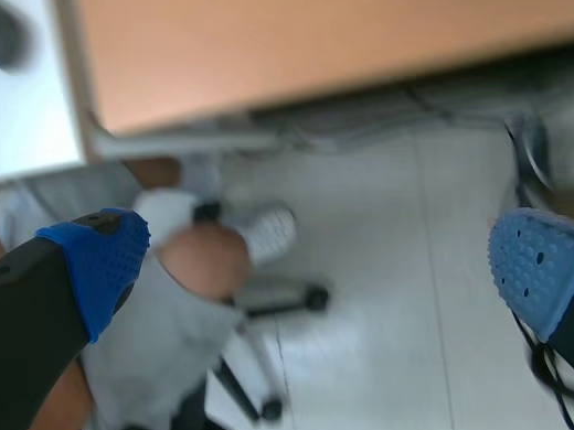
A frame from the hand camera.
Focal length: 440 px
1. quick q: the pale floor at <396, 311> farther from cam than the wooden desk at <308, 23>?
Yes.
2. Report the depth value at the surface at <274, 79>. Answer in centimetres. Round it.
37cm.
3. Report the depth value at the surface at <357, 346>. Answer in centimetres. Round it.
119cm.
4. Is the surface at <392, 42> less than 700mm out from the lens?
Yes.
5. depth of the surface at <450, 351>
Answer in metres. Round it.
1.09m.
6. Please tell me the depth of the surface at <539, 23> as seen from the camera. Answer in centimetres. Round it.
30cm.
